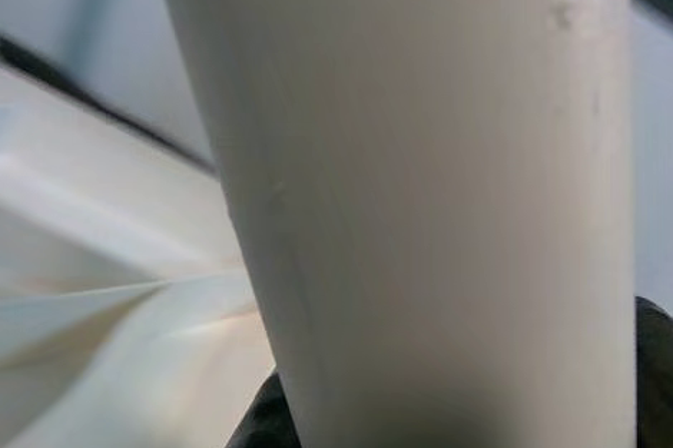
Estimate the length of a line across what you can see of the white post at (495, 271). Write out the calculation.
Physical size ≈ 3.8 cm
Opposite edges: (251, 275), (632, 269)
Size in pixels = sqrt((632 - 251)^2 + (275 - 269)^2) = 381 px
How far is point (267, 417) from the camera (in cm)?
6.6
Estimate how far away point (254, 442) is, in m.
0.064
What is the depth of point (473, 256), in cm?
5.1
